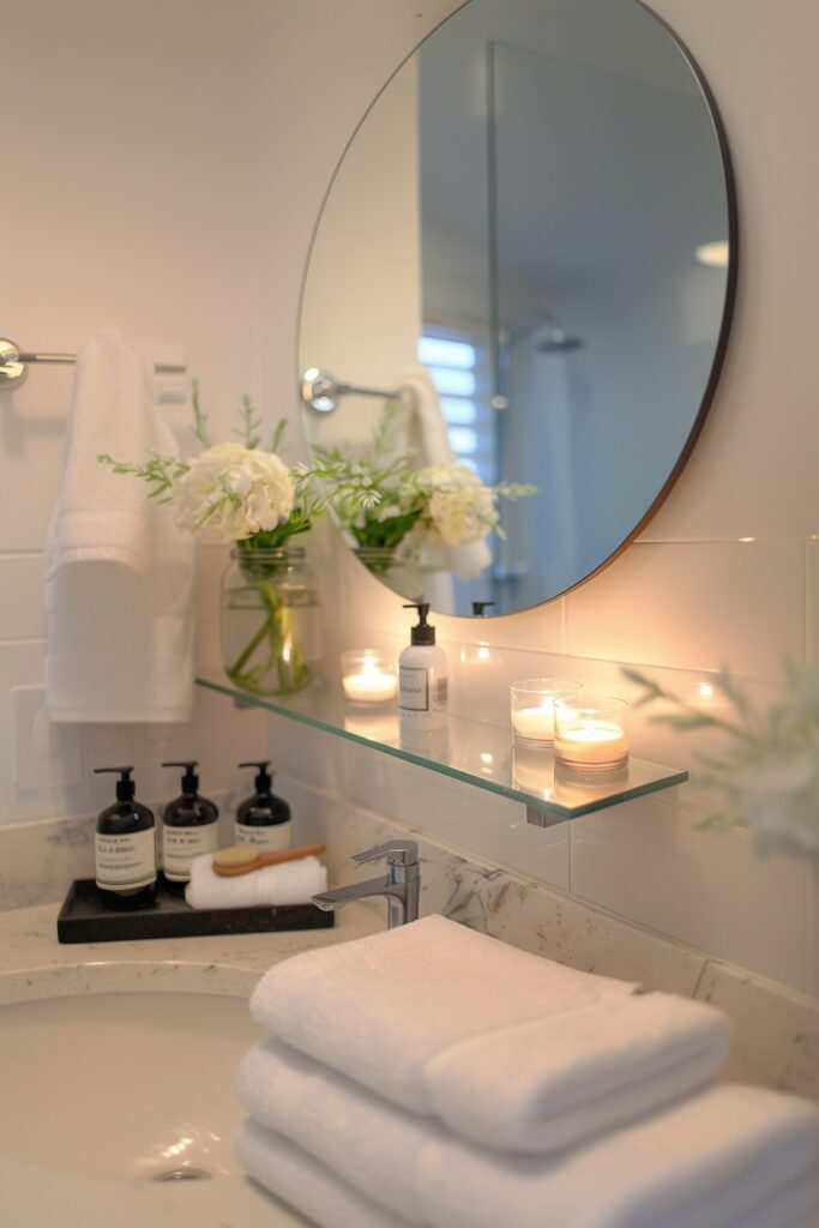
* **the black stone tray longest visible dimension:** 0.26 meters
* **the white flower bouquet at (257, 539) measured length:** 0.32 meters
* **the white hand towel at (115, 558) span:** 0.39 meters
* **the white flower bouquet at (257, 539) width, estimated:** 0.18 meters
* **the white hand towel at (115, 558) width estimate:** 0.15 meters
